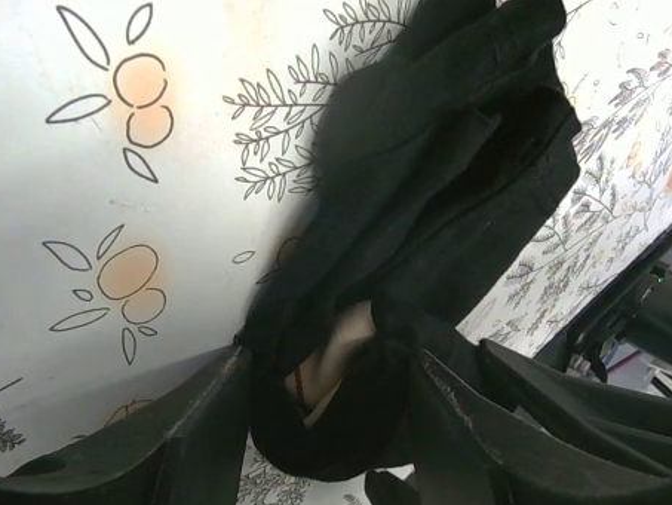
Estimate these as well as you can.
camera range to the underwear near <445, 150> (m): 0.132
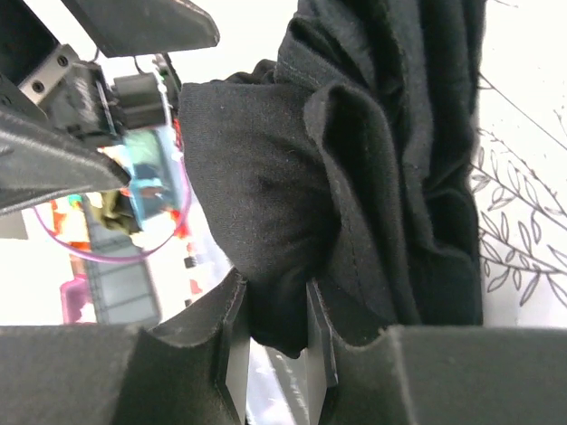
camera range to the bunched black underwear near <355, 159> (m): 0.095
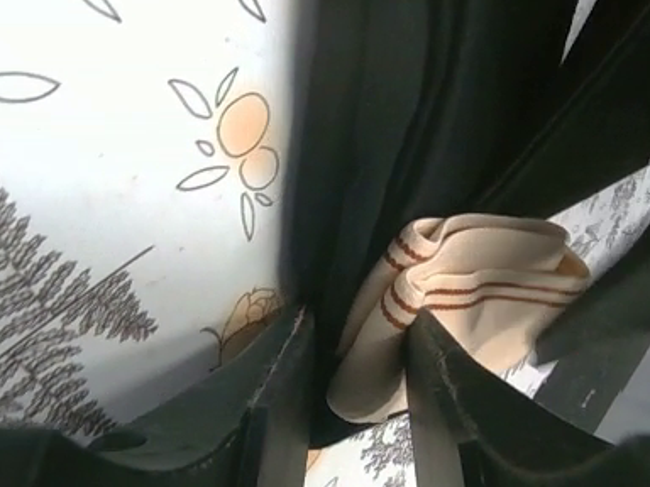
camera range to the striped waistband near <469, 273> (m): 0.157
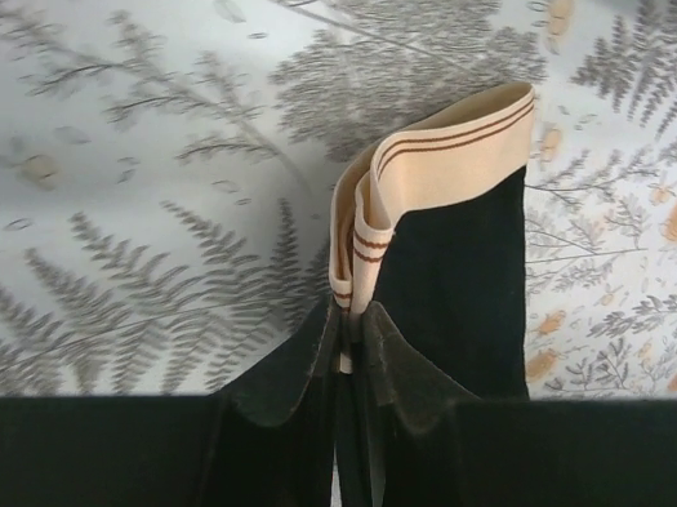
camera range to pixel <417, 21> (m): 0.182
